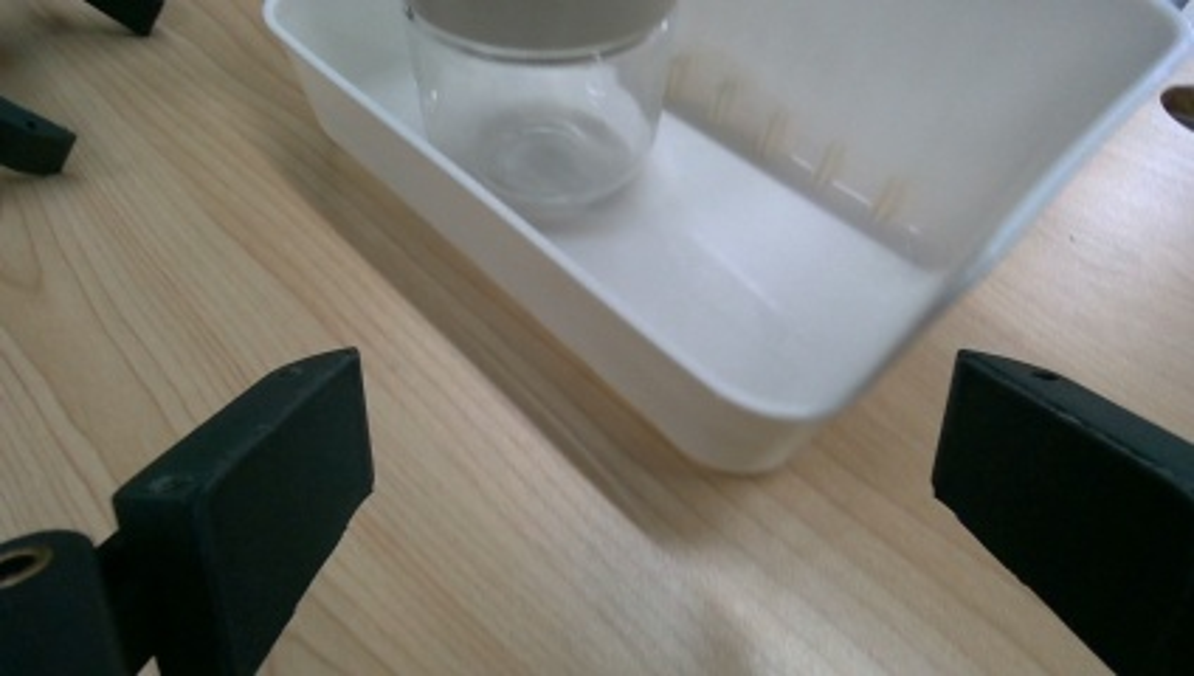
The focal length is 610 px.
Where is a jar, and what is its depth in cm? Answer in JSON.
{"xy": [544, 108], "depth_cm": 17.3}
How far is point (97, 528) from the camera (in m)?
0.152
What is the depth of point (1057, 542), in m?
0.073
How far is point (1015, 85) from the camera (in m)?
0.176
